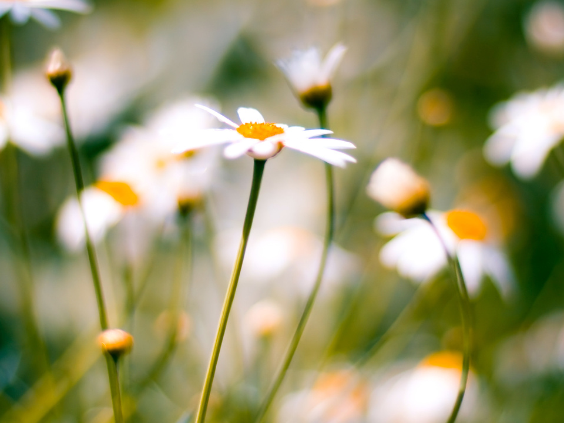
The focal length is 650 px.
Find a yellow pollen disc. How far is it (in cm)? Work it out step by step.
Position in the image: (259, 130)
Edges: (237, 130), (282, 131)
Size in the image = sqrt((282 - 237)^2 + (131 - 130)^2) = 45 px
Physical size ≈ 1.1 cm
Depth = focal length * physical size / size in the image = 650 * 1.1 / 45 = 15.9 cm
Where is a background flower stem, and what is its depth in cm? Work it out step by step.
Position in the image: (93, 261)
Edges: (61, 90), (122, 422)
Size in the image = sqrt((122 - 61)^2 + (422 - 90)^2) = 338 px
Physical size ≈ 8.0 cm
Depth = focal length * physical size / size in the image = 650 * 8.0 / 338 = 15.4 cm
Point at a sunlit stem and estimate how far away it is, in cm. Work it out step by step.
Position in the image: (314, 292)
Edges: (259, 420), (325, 109)
Size in the image = sqrt((325 - 259)^2 + (420 - 109)^2) = 318 px
Physical size ≈ 8.1 cm
Depth = focal length * physical size / size in the image = 650 * 8.1 / 318 = 16.6 cm
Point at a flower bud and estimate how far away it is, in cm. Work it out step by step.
Position in the image: (399, 188)
Edges: (373, 171), (426, 207)
Size in the image = sqrt((426 - 373)^2 + (207 - 171)^2) = 64 px
Physical size ≈ 1.6 cm
Depth = focal length * physical size / size in the image = 650 * 1.6 / 64 = 16.2 cm
